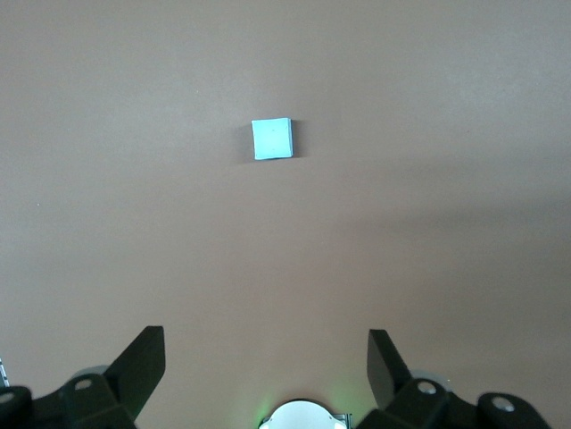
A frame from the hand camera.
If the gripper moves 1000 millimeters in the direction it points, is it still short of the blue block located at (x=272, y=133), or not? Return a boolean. false
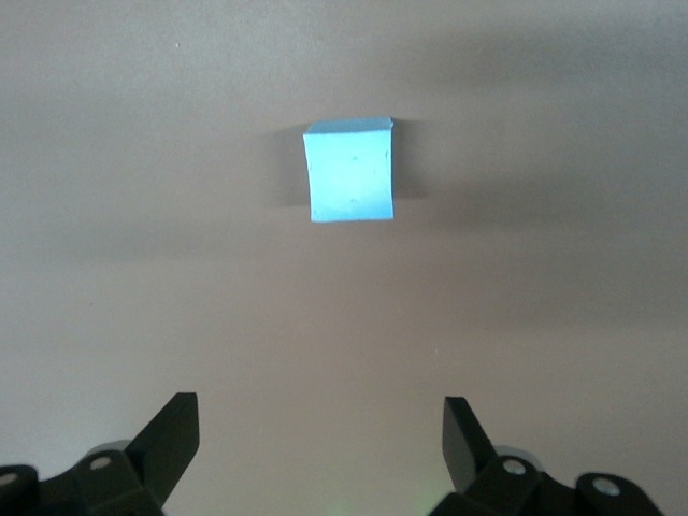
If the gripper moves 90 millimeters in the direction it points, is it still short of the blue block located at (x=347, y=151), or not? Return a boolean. true
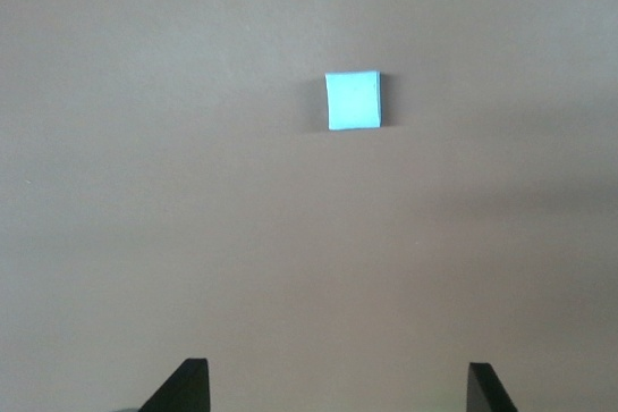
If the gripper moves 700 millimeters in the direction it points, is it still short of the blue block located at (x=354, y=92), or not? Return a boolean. false
